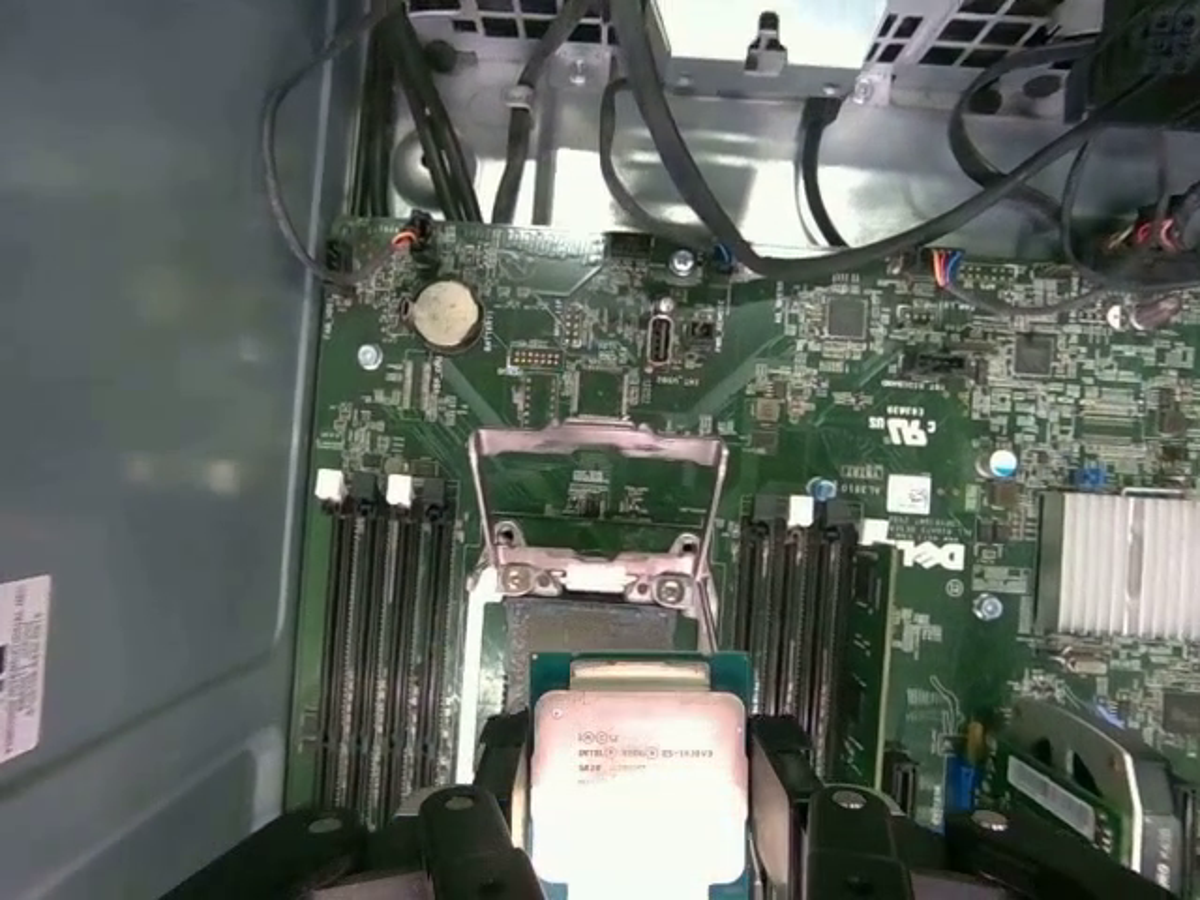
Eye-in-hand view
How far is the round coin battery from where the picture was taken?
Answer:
225 mm
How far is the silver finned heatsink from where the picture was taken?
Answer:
217 mm
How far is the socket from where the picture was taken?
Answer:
219 mm
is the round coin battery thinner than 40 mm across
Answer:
Yes
